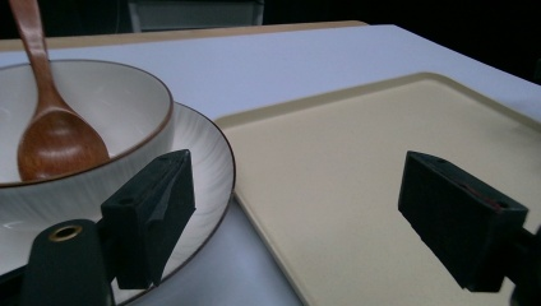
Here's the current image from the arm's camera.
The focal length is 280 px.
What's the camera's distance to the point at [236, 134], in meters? 0.282
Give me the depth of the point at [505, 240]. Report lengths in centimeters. 6.4
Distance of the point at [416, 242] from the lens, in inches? 8.2
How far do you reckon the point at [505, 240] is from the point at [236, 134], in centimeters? 23.9
